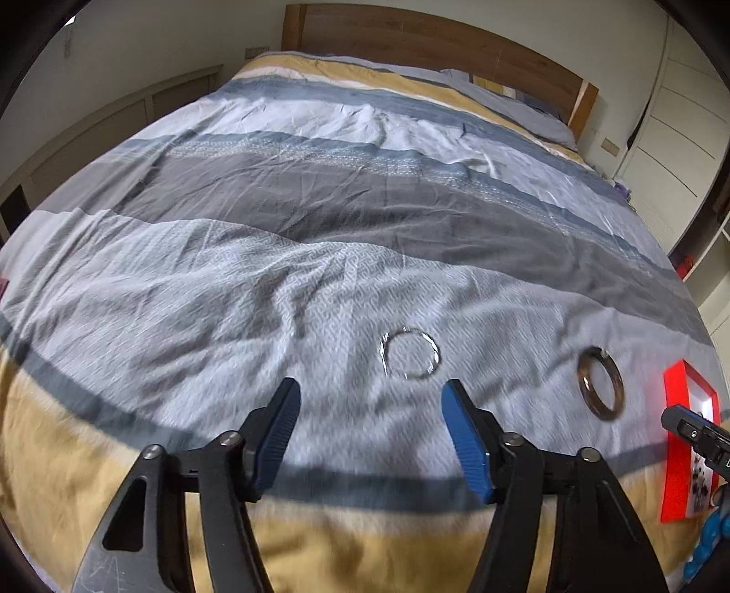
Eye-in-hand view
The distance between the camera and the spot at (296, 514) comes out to 11.2 centimeters.
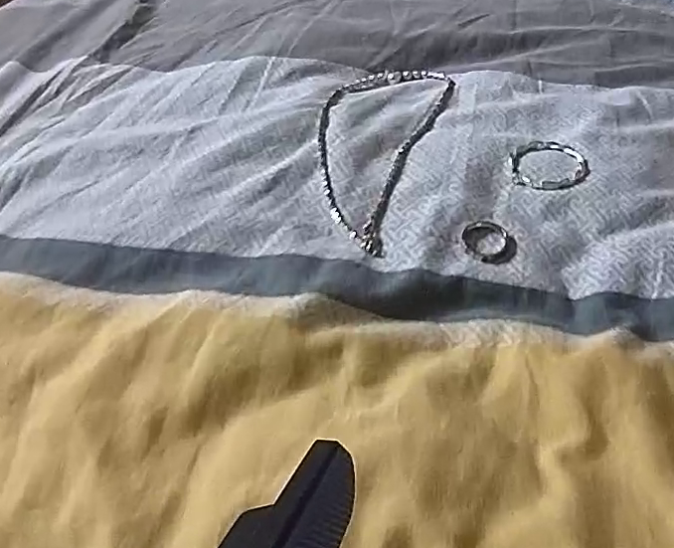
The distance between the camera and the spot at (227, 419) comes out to 21.5 centimeters.
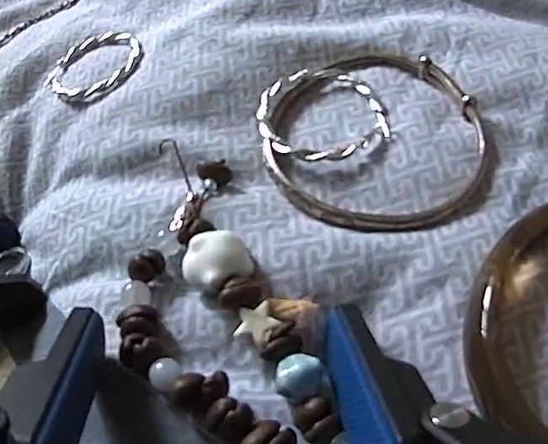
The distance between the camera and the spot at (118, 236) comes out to 14.1 centimeters.
